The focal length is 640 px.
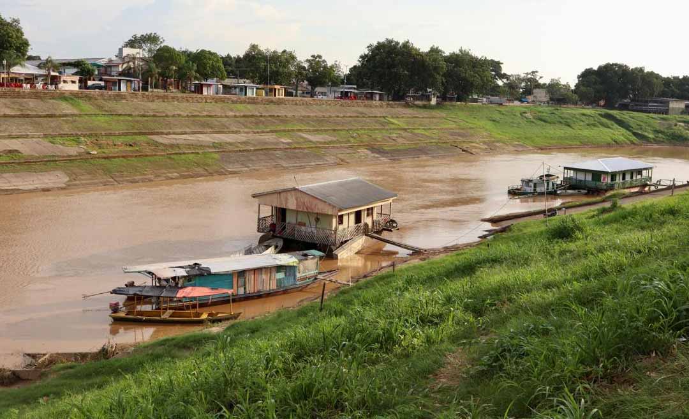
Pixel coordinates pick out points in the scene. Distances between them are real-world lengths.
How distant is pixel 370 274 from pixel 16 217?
20.7 meters

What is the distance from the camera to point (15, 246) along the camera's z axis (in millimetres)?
28000

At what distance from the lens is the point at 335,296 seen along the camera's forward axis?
1791cm

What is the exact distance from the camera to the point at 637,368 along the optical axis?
7.32 m

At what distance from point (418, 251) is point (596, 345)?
20694 mm

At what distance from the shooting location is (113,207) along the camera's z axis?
3719 cm

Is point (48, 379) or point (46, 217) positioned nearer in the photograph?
point (48, 379)

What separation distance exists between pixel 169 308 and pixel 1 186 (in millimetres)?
25417

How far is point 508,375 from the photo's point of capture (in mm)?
7988

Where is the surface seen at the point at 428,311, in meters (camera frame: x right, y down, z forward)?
(1.53, 1.85, 11.61)

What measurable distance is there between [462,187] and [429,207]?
34.6 feet

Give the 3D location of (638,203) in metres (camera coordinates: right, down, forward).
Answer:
(13.86, -0.29, 30.11)

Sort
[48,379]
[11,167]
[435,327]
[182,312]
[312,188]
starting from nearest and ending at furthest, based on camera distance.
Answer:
[435,327], [48,379], [182,312], [312,188], [11,167]

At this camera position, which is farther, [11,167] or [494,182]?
[494,182]

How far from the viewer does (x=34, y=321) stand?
19.5 m

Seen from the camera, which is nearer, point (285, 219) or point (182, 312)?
point (182, 312)

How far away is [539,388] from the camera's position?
711 centimetres

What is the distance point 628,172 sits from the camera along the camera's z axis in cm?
4728

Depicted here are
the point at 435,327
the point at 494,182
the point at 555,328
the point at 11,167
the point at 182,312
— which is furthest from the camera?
the point at 494,182

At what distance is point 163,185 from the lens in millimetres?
45656

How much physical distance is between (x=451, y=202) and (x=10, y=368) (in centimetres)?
3178

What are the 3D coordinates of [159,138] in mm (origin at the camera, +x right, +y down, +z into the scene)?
(-16095, -6178, 55438)

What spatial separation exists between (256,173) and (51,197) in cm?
1805
